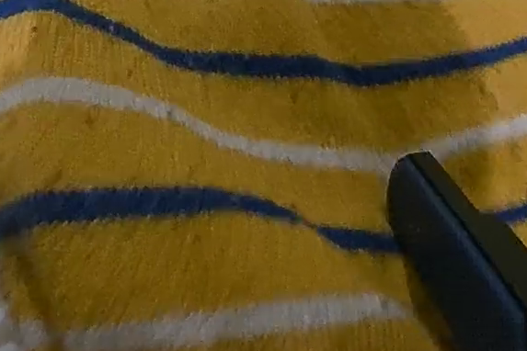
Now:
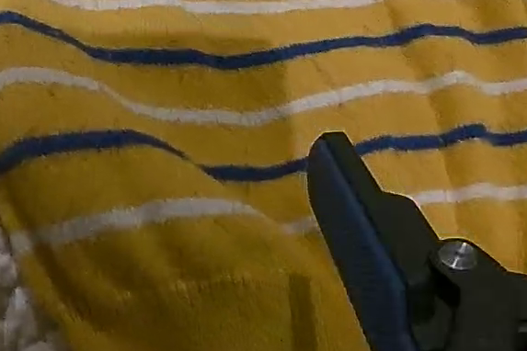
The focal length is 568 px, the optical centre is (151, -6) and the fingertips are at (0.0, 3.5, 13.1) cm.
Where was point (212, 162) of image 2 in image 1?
[337, 222]
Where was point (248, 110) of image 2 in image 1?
[387, 149]
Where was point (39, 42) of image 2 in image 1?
[82, 40]
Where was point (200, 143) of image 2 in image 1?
[319, 196]
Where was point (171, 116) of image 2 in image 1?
[278, 154]
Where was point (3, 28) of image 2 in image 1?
[32, 16]
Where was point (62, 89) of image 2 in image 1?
[107, 115]
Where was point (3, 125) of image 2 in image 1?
[9, 168]
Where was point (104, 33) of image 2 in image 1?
[185, 28]
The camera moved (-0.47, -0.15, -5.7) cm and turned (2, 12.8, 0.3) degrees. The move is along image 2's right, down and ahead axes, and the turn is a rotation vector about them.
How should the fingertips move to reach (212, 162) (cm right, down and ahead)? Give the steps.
Match in image 1: (337, 222)
Lens distortion: too large to triangulate
Estimated depth ≈ 15.8 cm
Right of the camera ≈ 1.8 cm
Down from the camera ≈ 4.9 cm
Offset = (right, down, depth) − fingertips = (1.8, 4.9, 15.8) − (0.0, 3.5, 13.1) = (1.8, 1.4, 2.7) cm
Between the fingers? no
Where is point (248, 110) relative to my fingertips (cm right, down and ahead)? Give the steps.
Match in image 1: (387, 149)
Lens distortion: too large to triangulate
Estimated depth ≈ 17.0 cm
Right of the camera ≈ 3.0 cm
Down from the camera ≈ 3.6 cm
Offset = (right, down, depth) − fingertips = (3.0, 3.6, 17.0) − (0.0, 3.5, 13.1) = (3.0, 0.1, 3.9) cm
Between the fingers? no
